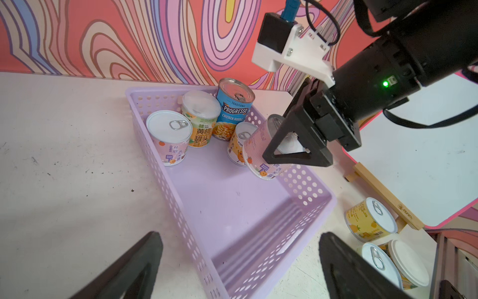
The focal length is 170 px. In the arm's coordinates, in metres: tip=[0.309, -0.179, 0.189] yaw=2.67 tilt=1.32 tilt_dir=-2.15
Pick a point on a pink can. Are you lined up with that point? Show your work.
Pink can: pixel (170, 127)
Going straight down, the gripper lands at: (187, 296)
Gap right in the picture ~ -0.086 m
Gap up in the picture ~ 0.197 m
Picture right, in the arm's axes = (cos(yaw), sin(yaw)) = (cos(2.67), sin(2.67)) = (-0.891, 0.454)
Picture up, in the arm's axes = (-sin(yaw), cos(yaw)) = (-0.454, -0.891)
Move = gap right * picture right + gap up * picture up = -0.086 * (-0.891, 0.454) + 0.197 * (-0.454, -0.891) = (-0.013, -0.215) m
New position = tip + move = (0.309, -0.179) + (-0.013, -0.215) = (0.296, -0.394) m
Distance to move = sqrt((-0.013)**2 + (-0.215)**2) = 0.215 m
Lined up (within 0.02 m)? 0.215 >= 0.02, so no
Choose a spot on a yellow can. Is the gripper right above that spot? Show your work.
Yellow can: pixel (369, 219)
Going straight down, the gripper lands at: (187, 296)
Gap right in the picture ~ 0.342 m
Gap up in the picture ~ 0.125 m
Picture right, in the arm's axes = (cos(yaw), sin(yaw)) = (cos(2.67), sin(2.67)) = (-0.891, 0.454)
Picture up, in the arm's axes = (-sin(yaw), cos(yaw)) = (-0.454, -0.891)
Move = gap right * picture right + gap up * picture up = 0.342 * (-0.891, 0.454) + 0.125 * (-0.454, -0.891) = (-0.361, 0.044) m
New position = tip + move = (0.309, -0.179) + (-0.361, 0.044) = (-0.052, -0.135) m
Distance to move = sqrt((-0.361)**2 + 0.044**2) = 0.364 m
Lined up (within 0.02 m)? 0.364 >= 0.02, so no
